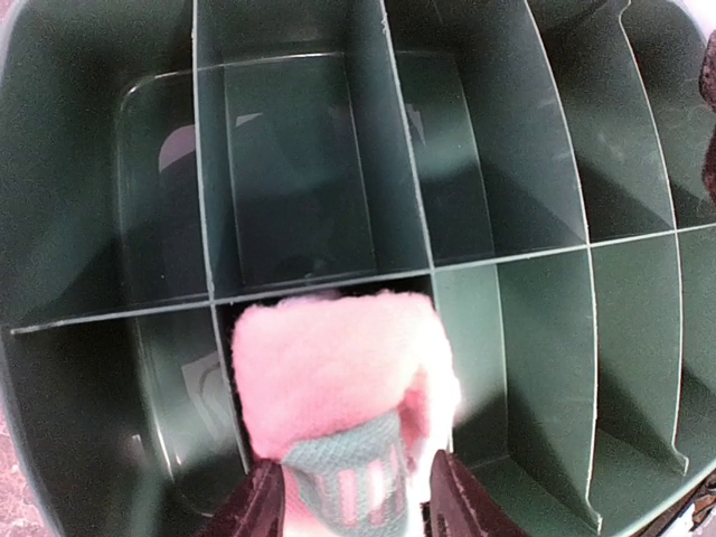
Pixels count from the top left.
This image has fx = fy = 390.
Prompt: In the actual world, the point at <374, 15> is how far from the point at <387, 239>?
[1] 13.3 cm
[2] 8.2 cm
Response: 2

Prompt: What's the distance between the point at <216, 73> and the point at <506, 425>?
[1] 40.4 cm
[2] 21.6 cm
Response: 2

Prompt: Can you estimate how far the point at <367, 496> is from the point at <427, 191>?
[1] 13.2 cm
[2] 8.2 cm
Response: 1

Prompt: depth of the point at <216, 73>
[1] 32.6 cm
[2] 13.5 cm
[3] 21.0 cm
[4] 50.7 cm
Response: 2

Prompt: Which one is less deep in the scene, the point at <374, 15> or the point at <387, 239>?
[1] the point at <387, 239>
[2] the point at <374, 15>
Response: 2

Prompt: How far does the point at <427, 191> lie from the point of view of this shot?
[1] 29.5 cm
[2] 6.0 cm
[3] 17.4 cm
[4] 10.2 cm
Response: 3

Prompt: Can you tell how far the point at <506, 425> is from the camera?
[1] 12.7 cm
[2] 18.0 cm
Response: 2

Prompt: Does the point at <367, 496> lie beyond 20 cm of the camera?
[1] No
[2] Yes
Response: 1

